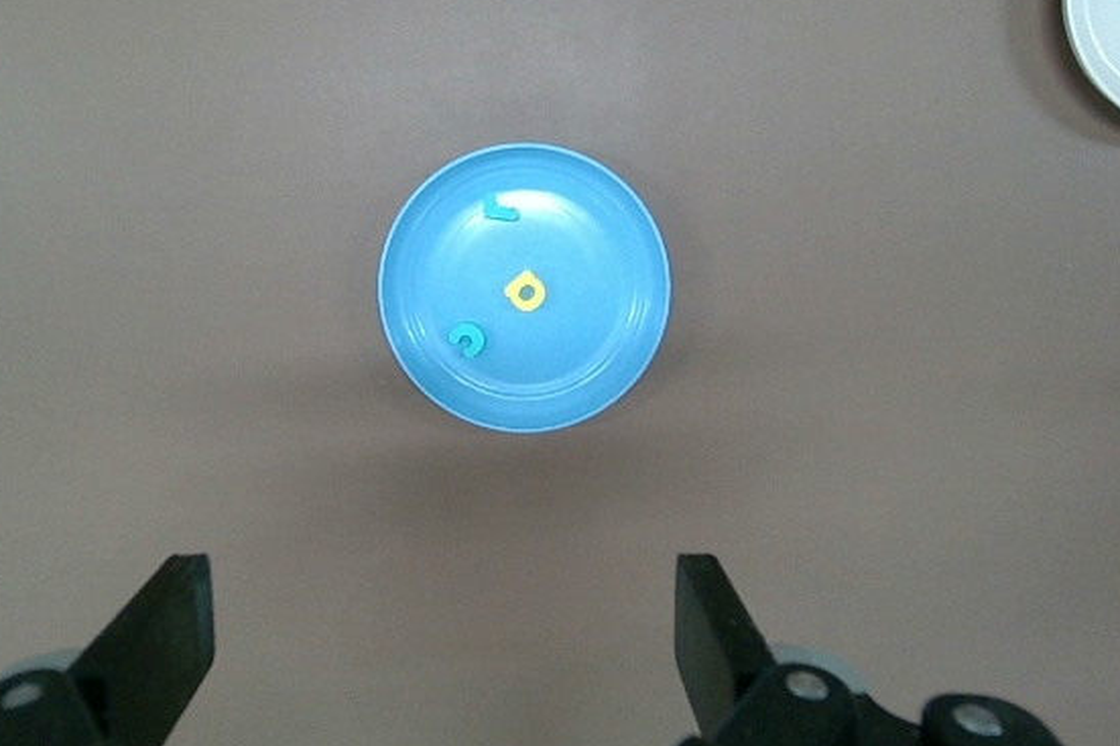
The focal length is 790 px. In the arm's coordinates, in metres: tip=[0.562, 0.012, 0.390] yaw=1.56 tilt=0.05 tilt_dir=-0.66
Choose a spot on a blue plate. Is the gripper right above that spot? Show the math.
Blue plate: at (523, 283)
Spot straight below the gripper: (498, 290)
Error right in the picture ≈ 0.018 m
Error up in the picture ≈ 0.005 m
Picture right, in the arm's axes = (cos(yaw), sin(yaw)) = (cos(1.56), sin(1.56)) = (0.011, 1.000)
Picture up, in the arm's axes = (-sin(yaw), cos(yaw)) = (-1.000, 0.011)
Move = error right × picture right + error up × picture up = 0.018 × (0.011, 1.000) + 0.005 × (-1.000, 0.011) = (-0.005, 0.018) m
Goal = tip + move = (0.562, 0.012) + (-0.005, 0.018) = (0.557, 0.030) m
Length of the move = √((-0.005)² + 0.018²) = 0.019 m
Lined up (within 0.02 m)? 0.019 < 0.02, so yes
